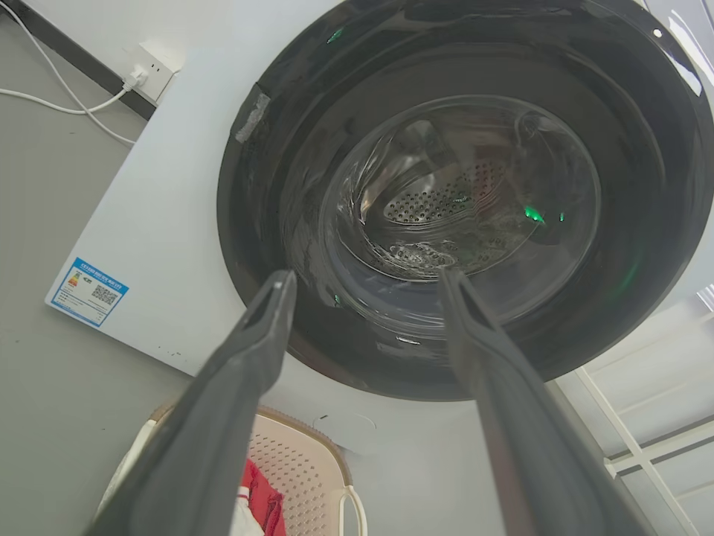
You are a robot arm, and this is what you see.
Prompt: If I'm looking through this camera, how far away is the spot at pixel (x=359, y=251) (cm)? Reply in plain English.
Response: From the lens, the spot at pixel (x=359, y=251) is about 47.4cm away.

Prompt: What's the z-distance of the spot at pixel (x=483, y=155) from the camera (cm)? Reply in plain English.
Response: Looking through the camera, the spot at pixel (x=483, y=155) is about 38.4cm away.

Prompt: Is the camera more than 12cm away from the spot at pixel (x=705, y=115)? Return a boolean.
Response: True

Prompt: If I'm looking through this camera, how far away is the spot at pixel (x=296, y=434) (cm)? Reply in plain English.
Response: Seen from the camera, the spot at pixel (x=296, y=434) lies at a depth of 53.2cm.

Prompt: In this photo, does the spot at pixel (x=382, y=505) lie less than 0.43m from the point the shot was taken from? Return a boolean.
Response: False

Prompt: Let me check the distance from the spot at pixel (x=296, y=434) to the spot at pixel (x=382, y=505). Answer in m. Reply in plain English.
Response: As the crow flies, the spot at pixel (x=296, y=434) to the spot at pixel (x=382, y=505) is 0.338m.

